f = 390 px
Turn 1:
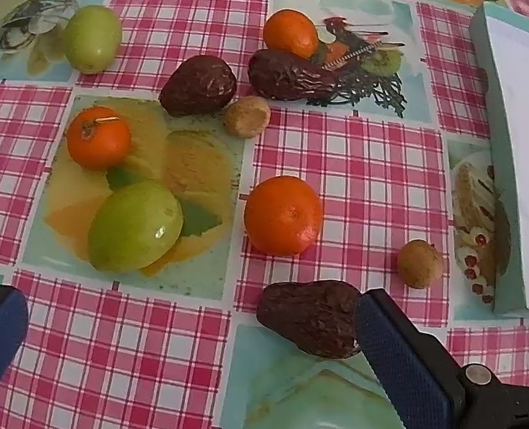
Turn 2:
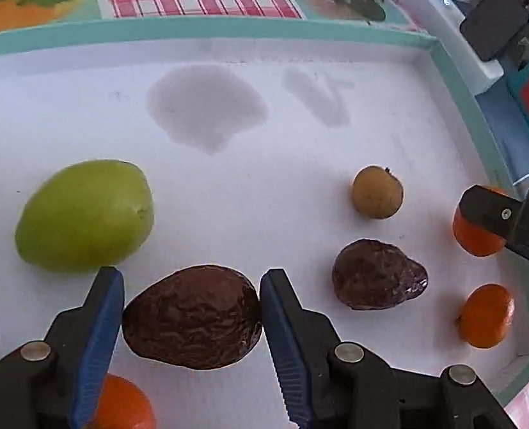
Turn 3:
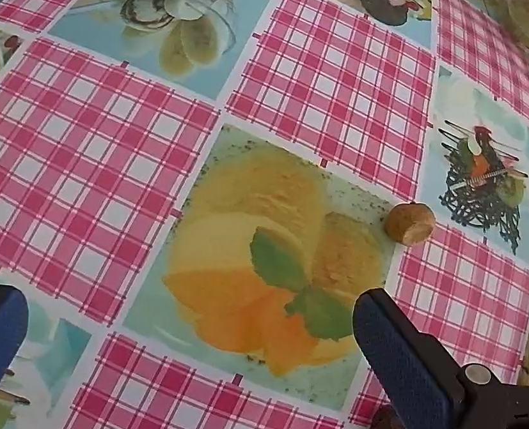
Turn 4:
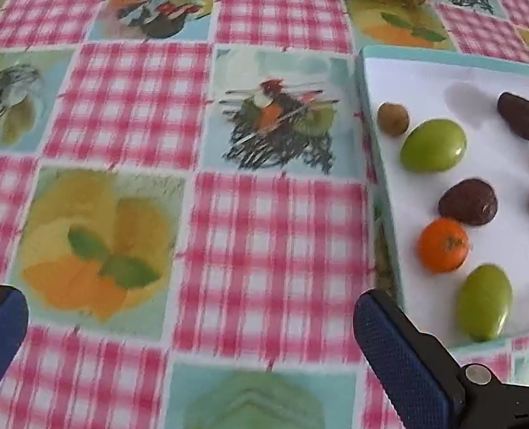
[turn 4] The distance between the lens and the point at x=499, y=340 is 8.8 inches.
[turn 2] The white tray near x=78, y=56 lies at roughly 6.2 inches from the camera.
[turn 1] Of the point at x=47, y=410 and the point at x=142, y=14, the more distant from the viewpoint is the point at x=142, y=14.
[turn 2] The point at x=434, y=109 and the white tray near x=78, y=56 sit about 9.1 inches from each other.
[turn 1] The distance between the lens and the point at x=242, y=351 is 7.3 inches.
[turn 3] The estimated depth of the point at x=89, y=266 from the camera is 6.4 inches.
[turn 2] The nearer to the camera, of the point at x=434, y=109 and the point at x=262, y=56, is the point at x=262, y=56.
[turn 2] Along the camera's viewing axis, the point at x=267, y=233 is 6.8 inches out.
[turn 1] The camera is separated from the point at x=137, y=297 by 7.4 inches.
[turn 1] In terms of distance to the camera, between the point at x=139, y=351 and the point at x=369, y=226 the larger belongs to the point at x=369, y=226.
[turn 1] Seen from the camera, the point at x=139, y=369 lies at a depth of 6.9 inches.
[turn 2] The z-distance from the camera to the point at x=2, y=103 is 5.7 inches.
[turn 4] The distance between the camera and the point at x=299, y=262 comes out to 9.9 inches.
